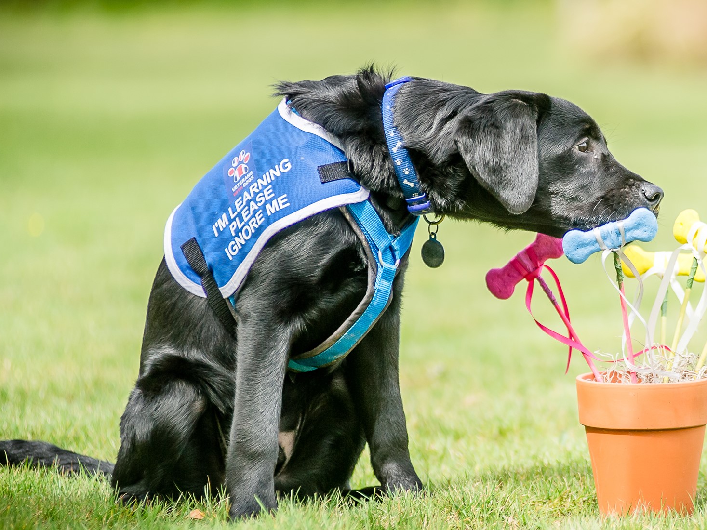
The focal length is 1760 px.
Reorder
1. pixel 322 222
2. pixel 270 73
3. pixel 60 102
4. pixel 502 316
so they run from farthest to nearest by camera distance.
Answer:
1. pixel 270 73
2. pixel 60 102
3. pixel 502 316
4. pixel 322 222

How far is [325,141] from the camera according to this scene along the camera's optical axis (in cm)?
574

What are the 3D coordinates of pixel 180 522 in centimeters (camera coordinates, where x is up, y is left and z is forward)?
(-82, 55, 563)

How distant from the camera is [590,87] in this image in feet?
134

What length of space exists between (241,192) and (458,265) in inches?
456

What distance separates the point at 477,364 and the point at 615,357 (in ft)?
17.7

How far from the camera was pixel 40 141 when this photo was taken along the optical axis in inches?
1117

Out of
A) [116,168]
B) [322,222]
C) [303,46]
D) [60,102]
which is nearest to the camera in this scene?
[322,222]

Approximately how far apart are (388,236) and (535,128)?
2.04 feet

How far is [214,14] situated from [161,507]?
242 ft

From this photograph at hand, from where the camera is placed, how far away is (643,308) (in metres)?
13.4

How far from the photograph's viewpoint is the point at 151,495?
6062mm

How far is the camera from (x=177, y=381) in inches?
237

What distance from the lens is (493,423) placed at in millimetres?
8408

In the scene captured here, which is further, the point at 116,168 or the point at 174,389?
the point at 116,168

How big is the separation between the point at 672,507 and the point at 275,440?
1279mm

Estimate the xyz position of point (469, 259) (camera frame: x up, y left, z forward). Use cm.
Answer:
(5, -117, 1779)

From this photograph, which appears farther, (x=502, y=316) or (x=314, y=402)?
(x=502, y=316)

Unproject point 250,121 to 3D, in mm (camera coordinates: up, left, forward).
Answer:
(2692, 1936, 33120)

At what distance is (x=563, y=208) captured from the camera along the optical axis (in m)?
6.03

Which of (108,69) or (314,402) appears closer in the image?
(314,402)

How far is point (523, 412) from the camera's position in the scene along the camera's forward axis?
8794 mm

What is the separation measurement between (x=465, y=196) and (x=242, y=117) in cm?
2848
